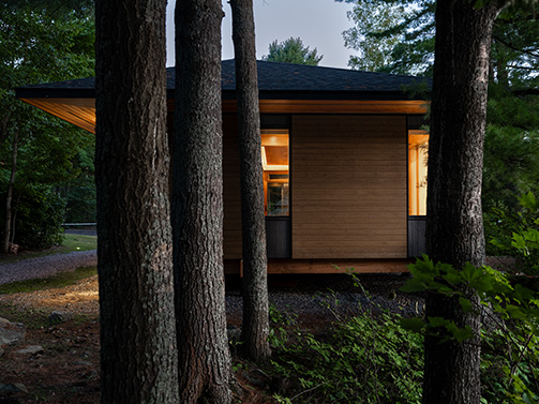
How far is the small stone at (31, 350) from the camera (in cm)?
339.5
